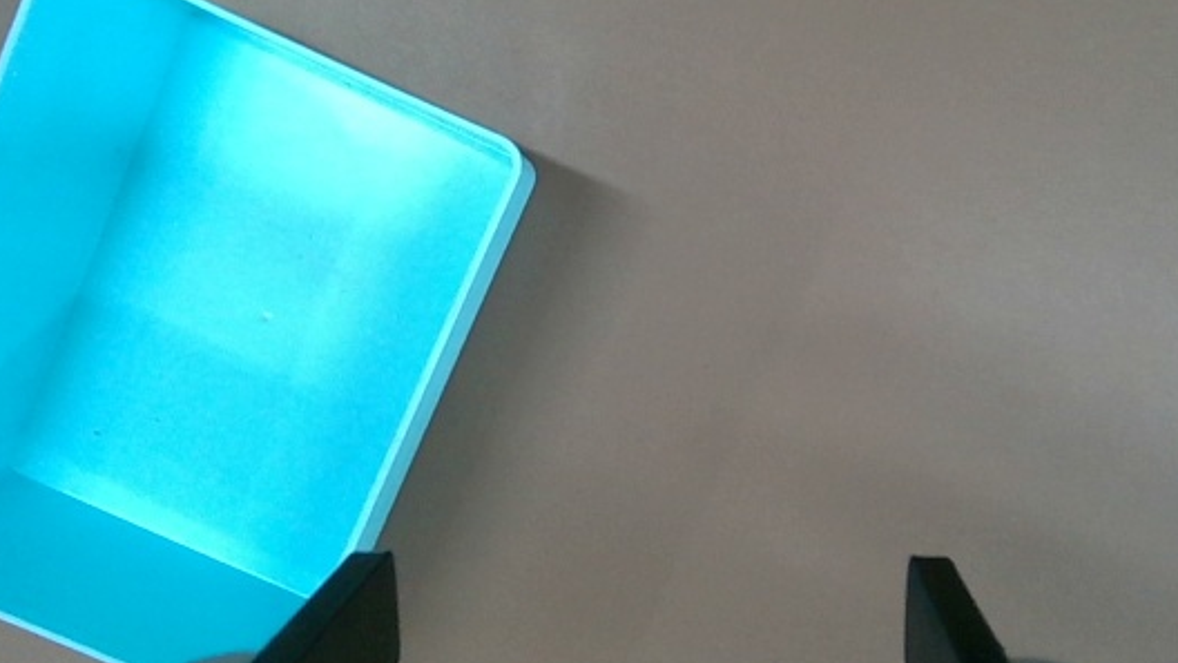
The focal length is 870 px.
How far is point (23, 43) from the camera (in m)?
0.402
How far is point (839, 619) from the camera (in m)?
0.534
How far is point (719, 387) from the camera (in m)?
0.519
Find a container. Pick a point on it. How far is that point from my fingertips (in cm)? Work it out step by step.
Where the fingertips would meet: at (651, 604), depth ≈ 16.4 cm
Container: at (230, 315), depth ≈ 51.1 cm
Forward = object depth − fingertip depth = 51.1 − 16.4 = 34.7 cm
Right of the fingertips ≈ -27.2 cm
Down from the fingertips ≈ -3.9 cm
Total distance = √(forward² + right² + down²) = √(34.7² + (-27.2)² + (-3.9)²) = 44.3 cm
